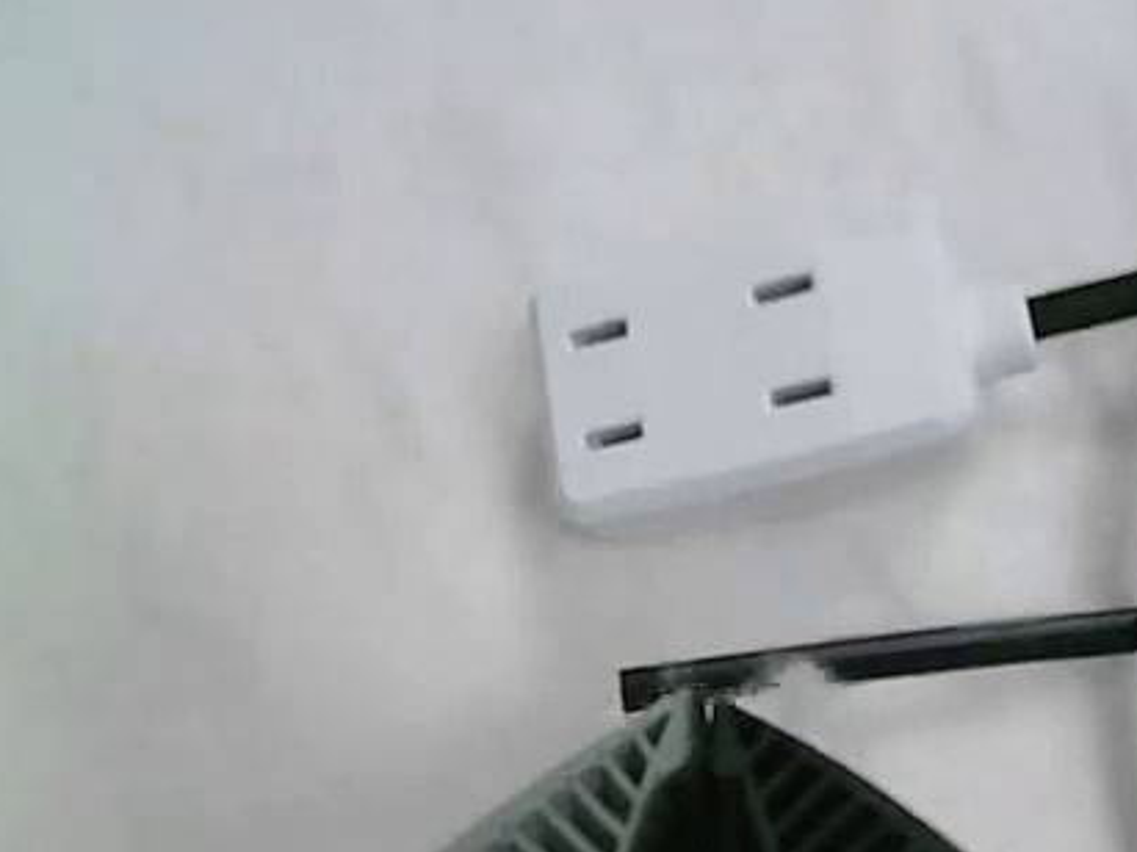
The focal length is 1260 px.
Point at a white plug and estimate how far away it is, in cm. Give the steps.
Pixel: (698, 394)
Edges: (549, 412), (1028, 322)
Apparent span = sqrt((1028 - 549)^2 + (412 - 322)^2) = 487 px
Physical span: about 5.2 cm
Depth = focal length * physical span / apparent span = 1260 * 5.2 / 487 = 13.5 cm
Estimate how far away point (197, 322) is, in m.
0.153
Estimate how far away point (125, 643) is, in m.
0.149
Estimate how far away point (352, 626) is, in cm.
14.5
